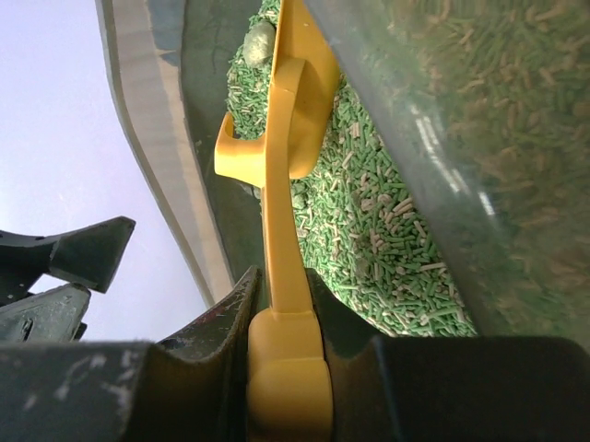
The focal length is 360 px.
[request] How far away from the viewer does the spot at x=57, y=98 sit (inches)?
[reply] Depth: 24.3 in.
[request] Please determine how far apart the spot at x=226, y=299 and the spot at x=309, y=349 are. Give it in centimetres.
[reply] roughly 3.6 cm
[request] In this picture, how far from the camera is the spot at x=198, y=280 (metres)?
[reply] It's 0.245 m away.
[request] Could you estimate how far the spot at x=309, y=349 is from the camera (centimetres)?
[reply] About 7.7 cm from the camera.
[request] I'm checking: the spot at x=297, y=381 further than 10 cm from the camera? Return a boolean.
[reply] false
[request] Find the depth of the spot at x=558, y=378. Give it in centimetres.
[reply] The camera is 3.3 cm from the spot at x=558, y=378.
